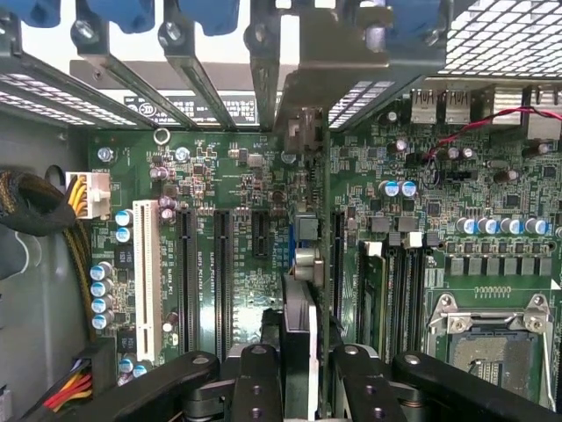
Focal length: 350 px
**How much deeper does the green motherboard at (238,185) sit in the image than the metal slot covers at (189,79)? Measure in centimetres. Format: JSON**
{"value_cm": 9.1}

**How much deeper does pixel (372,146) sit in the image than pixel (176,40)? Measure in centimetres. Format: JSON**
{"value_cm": 11.2}

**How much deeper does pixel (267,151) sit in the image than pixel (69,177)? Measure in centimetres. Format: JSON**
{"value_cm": 2.6}

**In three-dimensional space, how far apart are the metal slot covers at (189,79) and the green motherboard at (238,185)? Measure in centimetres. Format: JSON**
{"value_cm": 9.4}

